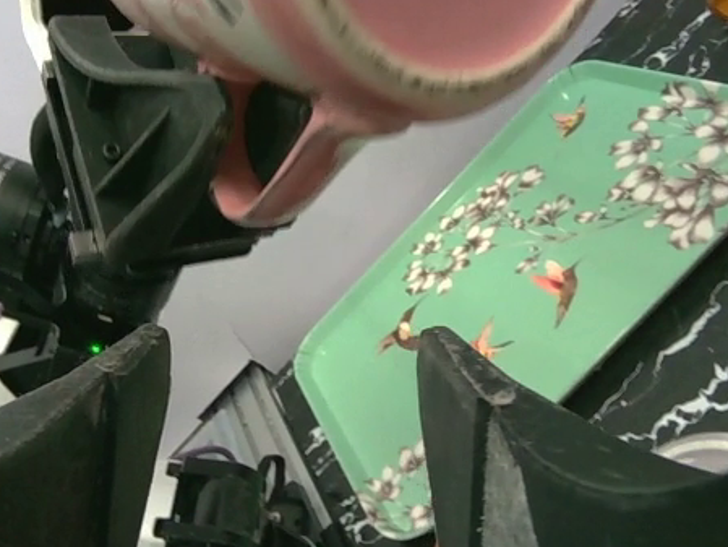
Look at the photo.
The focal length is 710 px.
which of the spot at pixel (x=412, y=335) and the spot at pixel (x=282, y=127) does the camera see from farther away
Tell me briefly. -> Farther: the spot at pixel (x=412, y=335)
whats closer to the camera the spot at pixel (x=537, y=138) or the spot at pixel (x=547, y=541)
Tell me briefly. -> The spot at pixel (x=547, y=541).
Taking depth into account, what's the distance between the spot at pixel (x=401, y=31) and the spot at pixel (x=282, y=127)? Round it. Tell me briefly. -> Around 0.10 metres.
